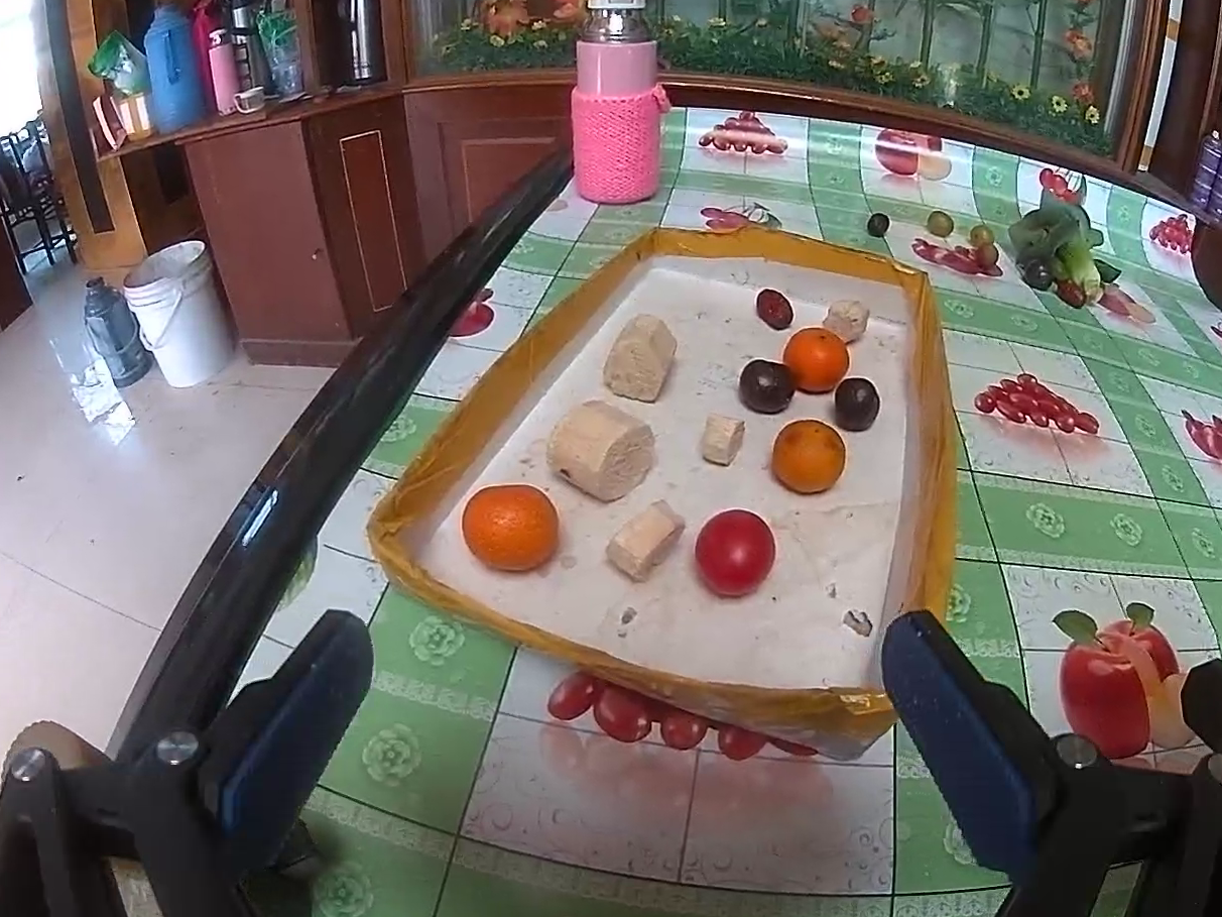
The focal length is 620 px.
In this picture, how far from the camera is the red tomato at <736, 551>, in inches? 8.3in.
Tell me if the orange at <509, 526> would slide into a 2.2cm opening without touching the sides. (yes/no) No.
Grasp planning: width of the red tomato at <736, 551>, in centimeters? 3.0cm.
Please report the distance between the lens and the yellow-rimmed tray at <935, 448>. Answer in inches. 9.1in.
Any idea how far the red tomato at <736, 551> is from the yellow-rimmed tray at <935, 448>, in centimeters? 9.7cm.
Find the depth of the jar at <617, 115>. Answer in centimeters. 45.9cm.
